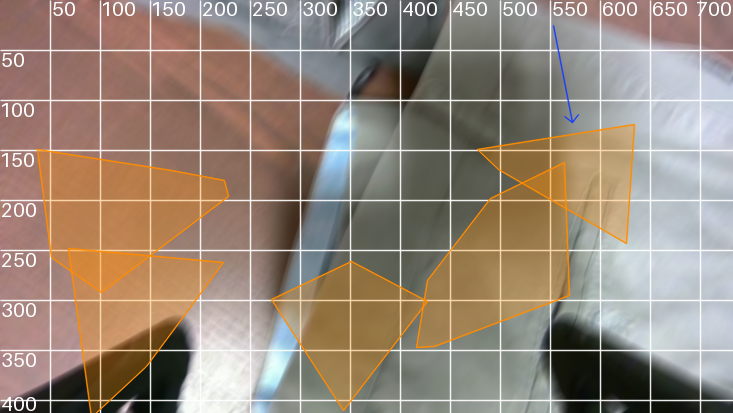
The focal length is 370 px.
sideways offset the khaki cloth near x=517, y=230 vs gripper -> right by 7.6 centimetres
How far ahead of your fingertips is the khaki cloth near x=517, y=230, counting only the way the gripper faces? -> 9.5 centimetres
